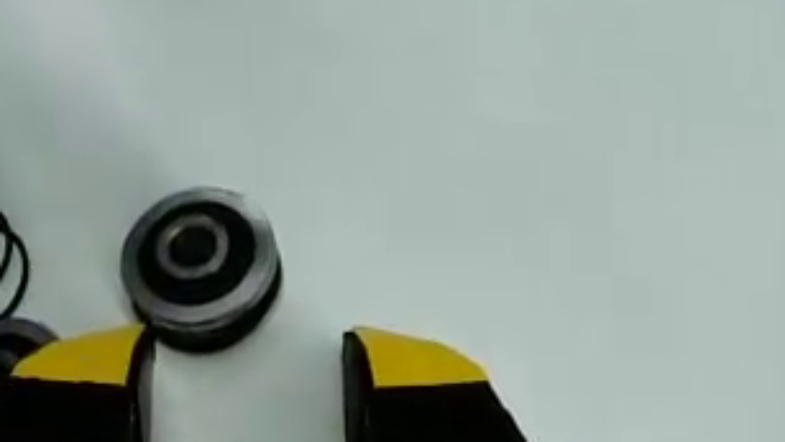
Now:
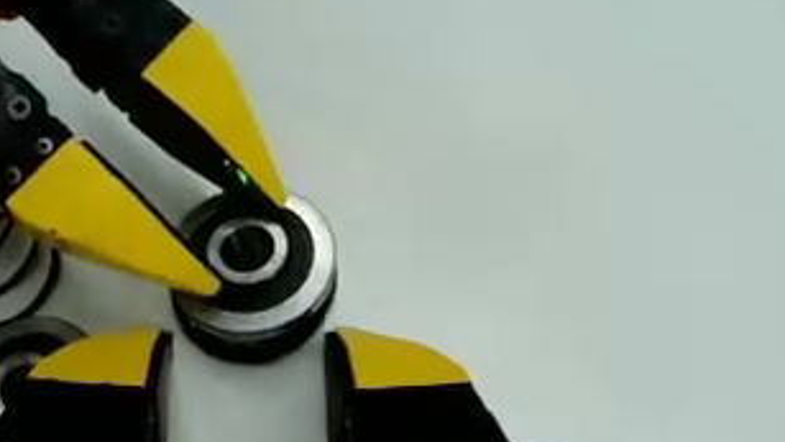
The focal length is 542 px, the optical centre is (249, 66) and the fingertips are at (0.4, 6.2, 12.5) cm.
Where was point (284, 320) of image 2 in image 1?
[228, 309]
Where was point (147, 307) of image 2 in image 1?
[112, 306]
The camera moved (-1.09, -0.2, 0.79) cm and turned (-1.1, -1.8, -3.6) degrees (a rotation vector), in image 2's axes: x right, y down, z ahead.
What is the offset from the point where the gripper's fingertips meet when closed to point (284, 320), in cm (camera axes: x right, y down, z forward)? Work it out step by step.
Same point in image 1: (228, 309)
Lens distortion: too large to triangulate
Depth: about 11.1 cm
Right of the camera: about 0.8 cm
Down from the camera: about 5.7 cm
From the fingertips = (right, down, depth) - fingertips = (0.8, 5.7, 11.1) - (0.4, 6.2, 12.5) = (0.4, -0.5, -1.4) cm
Between the fingers? yes
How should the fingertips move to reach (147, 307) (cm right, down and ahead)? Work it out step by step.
Same point in image 1: (112, 306)
Lens distortion: too large to triangulate
Depth: about 13.5 cm
Right of the camera: about -2.8 cm
Down from the camera: about 6.6 cm
From the fingertips = (right, down, depth) - fingertips = (-2.8, 6.6, 13.5) - (0.4, 6.2, 12.5) = (-3.2, 0.4, 1.0) cm
Between the fingers? maybe
